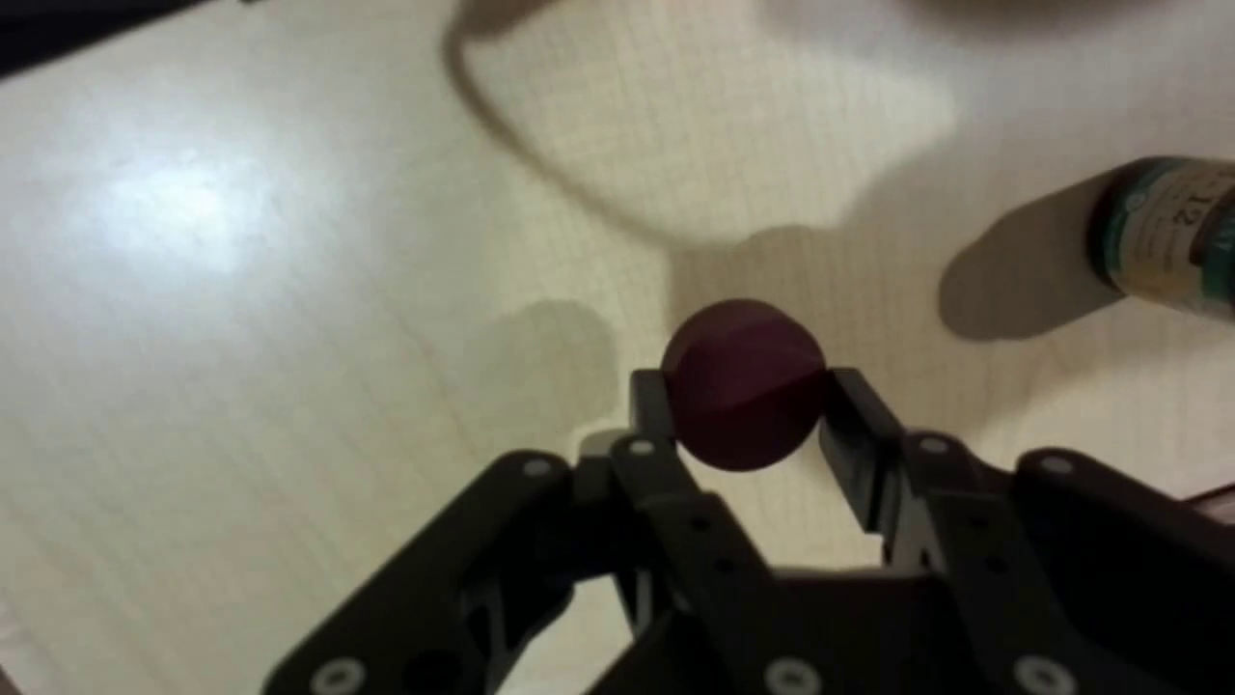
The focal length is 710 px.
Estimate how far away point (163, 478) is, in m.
0.225
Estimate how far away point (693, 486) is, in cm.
11.3
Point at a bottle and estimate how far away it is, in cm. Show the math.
Location: (1164, 213)
Endpoints: (1161, 157), (1161, 302)
Size in the image = 302 - 157 = 145 px
Real size ~ 4.7 cm
Distance = focal length * real size / size in the image = 710 * 4.7 / 145 = 23.0 cm
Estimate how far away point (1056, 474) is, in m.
0.117
